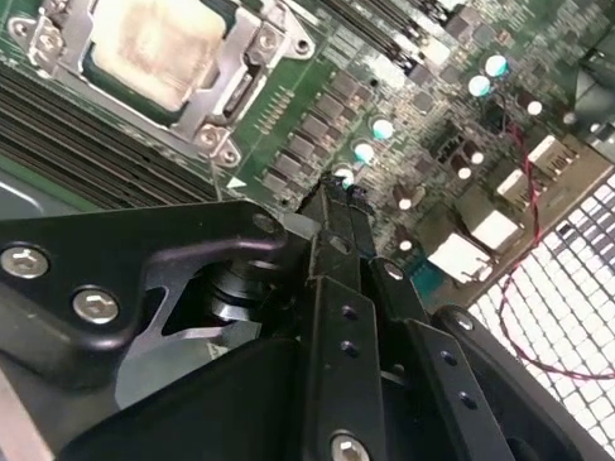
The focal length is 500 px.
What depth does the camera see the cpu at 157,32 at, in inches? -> Around 7.3 in.
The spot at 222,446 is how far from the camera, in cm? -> Approximately 6.3 cm.
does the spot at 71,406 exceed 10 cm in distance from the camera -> No
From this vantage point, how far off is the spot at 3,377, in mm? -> Approximately 65 mm.
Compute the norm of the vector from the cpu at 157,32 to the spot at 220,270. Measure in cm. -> Roughly 12.1 cm in a straight line.
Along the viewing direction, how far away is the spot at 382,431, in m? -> Somewhere near 0.068 m.
